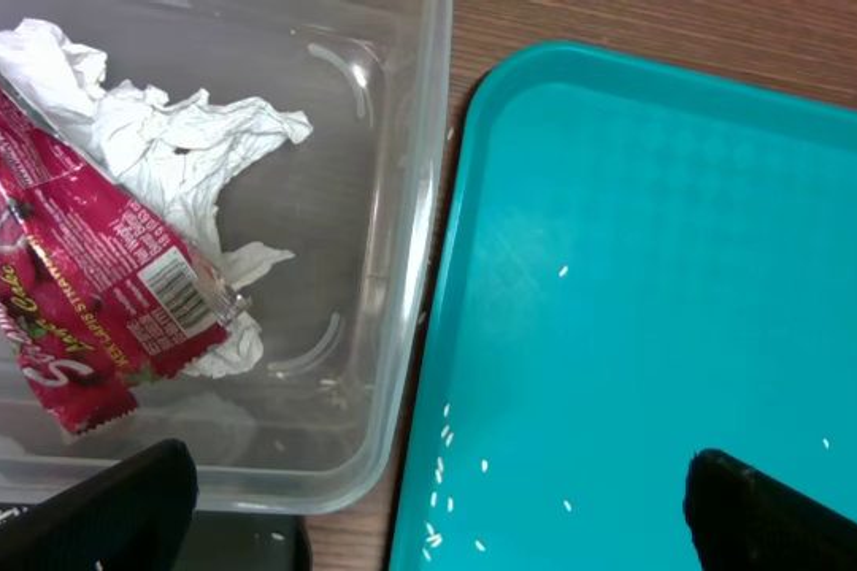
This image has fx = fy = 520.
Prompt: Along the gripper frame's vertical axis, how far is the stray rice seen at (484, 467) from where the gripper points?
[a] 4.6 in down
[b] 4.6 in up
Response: [a] 4.6 in down

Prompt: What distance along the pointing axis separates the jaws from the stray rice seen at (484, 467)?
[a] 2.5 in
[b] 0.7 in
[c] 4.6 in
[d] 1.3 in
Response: [c] 4.6 in

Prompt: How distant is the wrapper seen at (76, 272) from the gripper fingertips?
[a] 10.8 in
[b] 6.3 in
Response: [b] 6.3 in

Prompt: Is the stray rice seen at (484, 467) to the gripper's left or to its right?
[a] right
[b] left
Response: [a] right

